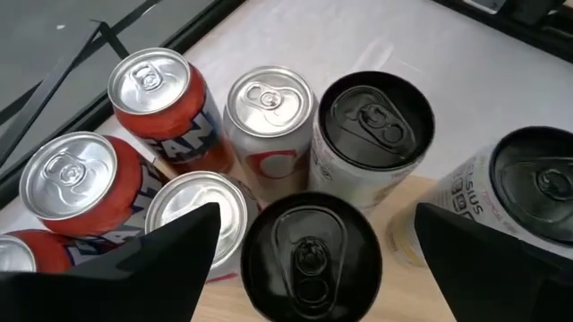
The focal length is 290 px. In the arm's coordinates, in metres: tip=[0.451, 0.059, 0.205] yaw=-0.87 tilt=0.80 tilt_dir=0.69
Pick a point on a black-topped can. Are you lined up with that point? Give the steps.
Black-topped can: pixel (309, 259)
Spot straight below the gripper: (313, 221)
Gap right in the picture: about -0.002 m
Gap up in the picture: about -0.014 m
Picture right, in the arm's axes = (cos(yaw), sin(yaw)) = (cos(-0.87), sin(-0.87)) = (0.645, -0.764)
Picture up, in the arm's axes = (-sin(yaw), cos(yaw)) = (0.764, 0.645)
Move = gap right * picture right + gap up * picture up = -0.002 * (0.645, -0.764) + (-0.014) * (0.764, 0.645) = (-0.012, -0.008) m
Goal = tip + move = (0.451, 0.059) + (-0.012, -0.008) = (0.439, 0.051) m
Length of the move = sqrt((-0.012)^2 + (-0.008)^2) = 0.014 m
Lined up (within 0.02 m)? 0.014 < 0.02, so yes
